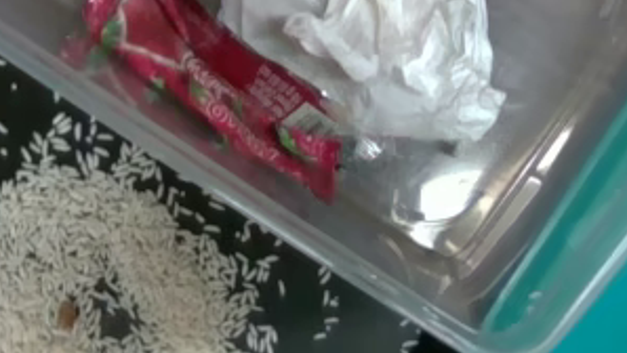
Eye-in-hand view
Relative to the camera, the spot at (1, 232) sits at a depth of 299 mm.
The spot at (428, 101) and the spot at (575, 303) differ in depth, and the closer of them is the spot at (575, 303).
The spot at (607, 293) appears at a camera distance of 291 mm.
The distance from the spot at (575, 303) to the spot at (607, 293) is 116 mm.
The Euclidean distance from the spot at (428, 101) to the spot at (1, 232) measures 186 mm.
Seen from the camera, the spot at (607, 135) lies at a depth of 279 mm.
